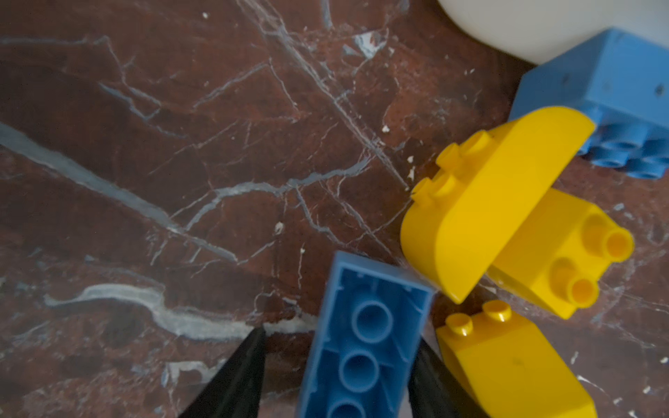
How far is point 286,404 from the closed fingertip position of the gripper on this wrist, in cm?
3.3

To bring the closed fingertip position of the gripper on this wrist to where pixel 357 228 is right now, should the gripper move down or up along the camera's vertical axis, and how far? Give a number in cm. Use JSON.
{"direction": "up", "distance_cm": 4.3}

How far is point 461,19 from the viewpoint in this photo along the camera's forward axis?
0.283ft

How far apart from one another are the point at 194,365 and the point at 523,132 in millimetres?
142

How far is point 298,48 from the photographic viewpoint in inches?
3.72

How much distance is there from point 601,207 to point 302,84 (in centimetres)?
13.8

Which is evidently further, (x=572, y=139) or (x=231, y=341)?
(x=231, y=341)

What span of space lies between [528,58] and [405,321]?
10.1cm

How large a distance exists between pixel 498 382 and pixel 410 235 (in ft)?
0.17

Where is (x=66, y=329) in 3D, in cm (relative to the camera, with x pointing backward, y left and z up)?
(-9.5, 10.8, -4.6)

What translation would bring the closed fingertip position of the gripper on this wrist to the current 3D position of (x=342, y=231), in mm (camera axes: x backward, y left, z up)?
(-4, -5, 42)

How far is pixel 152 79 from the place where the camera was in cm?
9.3

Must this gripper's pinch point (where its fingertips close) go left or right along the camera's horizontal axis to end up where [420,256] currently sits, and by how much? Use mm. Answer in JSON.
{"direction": "right", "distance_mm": 30}

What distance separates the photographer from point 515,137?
0.07 meters

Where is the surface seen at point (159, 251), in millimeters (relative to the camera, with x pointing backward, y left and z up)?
(-95, 70, -17)

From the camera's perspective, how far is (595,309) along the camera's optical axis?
104 mm

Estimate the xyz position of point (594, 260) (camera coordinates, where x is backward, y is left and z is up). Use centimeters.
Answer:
(-7.2, -8.1, -1.5)

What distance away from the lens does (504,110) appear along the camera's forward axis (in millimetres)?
99

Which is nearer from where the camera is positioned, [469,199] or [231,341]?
[469,199]

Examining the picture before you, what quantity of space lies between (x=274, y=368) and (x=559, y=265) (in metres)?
0.11

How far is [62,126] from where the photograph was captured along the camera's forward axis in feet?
0.30

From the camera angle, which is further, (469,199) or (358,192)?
(358,192)

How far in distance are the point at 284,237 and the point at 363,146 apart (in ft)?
0.16

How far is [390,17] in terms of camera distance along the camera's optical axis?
96 millimetres

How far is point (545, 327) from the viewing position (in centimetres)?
10.3
